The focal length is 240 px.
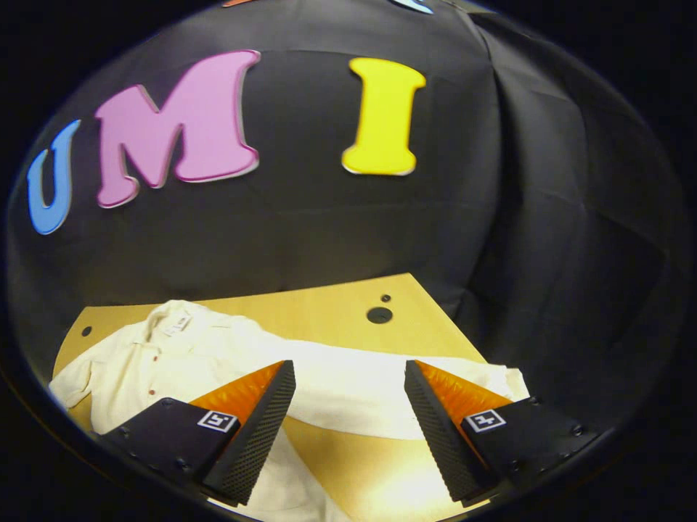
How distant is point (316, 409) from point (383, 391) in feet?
0.335

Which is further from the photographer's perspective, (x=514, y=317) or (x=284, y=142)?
(x=514, y=317)

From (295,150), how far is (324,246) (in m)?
0.239

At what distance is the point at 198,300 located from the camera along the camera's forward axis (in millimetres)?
494

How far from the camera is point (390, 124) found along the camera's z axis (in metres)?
0.396

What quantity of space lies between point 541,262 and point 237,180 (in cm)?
79.1

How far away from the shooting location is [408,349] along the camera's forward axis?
368 mm

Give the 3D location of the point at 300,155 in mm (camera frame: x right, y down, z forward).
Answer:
(-89, -223, 385)

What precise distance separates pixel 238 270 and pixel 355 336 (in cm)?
30.3

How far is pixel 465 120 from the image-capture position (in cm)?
42.8

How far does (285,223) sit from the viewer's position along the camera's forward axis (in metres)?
0.454

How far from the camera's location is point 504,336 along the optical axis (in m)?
0.623

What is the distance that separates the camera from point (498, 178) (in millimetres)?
541

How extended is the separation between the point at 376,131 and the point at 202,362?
1.836 feet

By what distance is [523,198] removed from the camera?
50.4 cm

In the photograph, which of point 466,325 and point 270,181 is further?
point 466,325

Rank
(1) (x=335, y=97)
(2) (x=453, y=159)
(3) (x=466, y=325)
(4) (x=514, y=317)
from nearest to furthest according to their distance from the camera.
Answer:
(1) (x=335, y=97) → (2) (x=453, y=159) → (4) (x=514, y=317) → (3) (x=466, y=325)

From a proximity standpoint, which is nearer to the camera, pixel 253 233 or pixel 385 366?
pixel 385 366

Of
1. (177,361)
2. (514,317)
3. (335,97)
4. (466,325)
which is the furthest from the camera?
(466,325)

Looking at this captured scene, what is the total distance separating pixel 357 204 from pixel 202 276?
39.9 cm

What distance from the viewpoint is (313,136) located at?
0.372m

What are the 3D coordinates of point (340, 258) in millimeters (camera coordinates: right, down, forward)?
(-19, -7, 539)

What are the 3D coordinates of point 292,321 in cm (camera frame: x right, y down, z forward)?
(-11.2, 13.7, 44.0)
